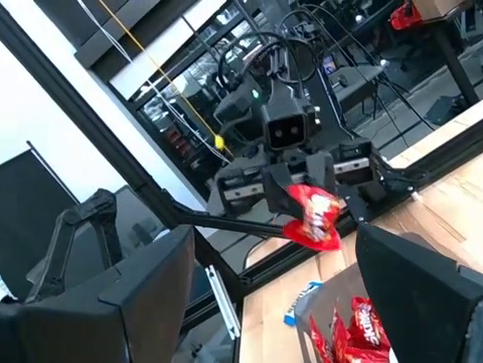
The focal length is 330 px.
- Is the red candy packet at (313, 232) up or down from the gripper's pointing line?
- For pointing at the red candy packet at (313, 232), the required vertical shift in the gripper's own frame is down.
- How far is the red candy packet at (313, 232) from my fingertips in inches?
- Around 7.0 in to the red candy packet at (313, 232).
